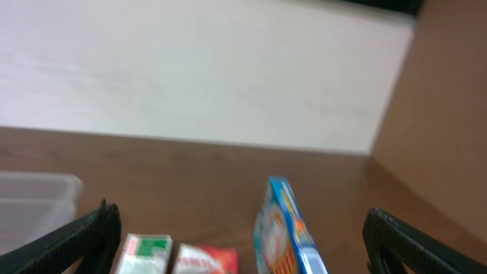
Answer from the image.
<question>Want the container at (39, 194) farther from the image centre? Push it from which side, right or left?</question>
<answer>Right.</answer>
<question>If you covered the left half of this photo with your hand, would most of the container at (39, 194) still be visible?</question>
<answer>No.</answer>
